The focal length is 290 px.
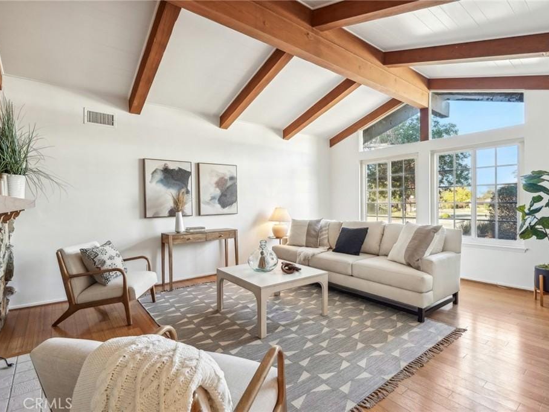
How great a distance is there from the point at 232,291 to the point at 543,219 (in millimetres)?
3751

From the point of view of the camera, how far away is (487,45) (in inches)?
118

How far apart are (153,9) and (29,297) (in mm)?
3431

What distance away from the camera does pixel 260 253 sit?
3130 millimetres

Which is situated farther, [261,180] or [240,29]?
[261,180]

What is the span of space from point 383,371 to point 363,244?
80.2 inches

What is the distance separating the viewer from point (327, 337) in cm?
256

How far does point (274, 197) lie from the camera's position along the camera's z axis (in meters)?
5.53

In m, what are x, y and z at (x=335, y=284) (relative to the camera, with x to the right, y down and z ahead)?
(0.76, 0.98, 3.67)

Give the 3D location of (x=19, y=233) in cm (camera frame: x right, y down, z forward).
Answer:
(-289, 31, 331)

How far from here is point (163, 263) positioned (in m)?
4.08

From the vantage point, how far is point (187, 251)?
4517 millimetres

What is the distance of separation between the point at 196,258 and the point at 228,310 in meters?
1.61

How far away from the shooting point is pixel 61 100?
11.7ft

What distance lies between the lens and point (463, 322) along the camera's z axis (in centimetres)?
287

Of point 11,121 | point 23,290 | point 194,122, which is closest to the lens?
point 11,121

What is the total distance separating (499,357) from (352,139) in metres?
4.52

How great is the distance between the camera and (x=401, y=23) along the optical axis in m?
3.01

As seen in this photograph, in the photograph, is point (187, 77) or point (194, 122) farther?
point (194, 122)

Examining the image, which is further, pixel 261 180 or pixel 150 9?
pixel 261 180

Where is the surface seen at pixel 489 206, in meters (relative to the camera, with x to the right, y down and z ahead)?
(3.08, 0.01, 4.23)

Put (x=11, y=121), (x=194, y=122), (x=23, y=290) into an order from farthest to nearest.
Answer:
(x=194, y=122) > (x=23, y=290) > (x=11, y=121)

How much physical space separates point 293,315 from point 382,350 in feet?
3.22
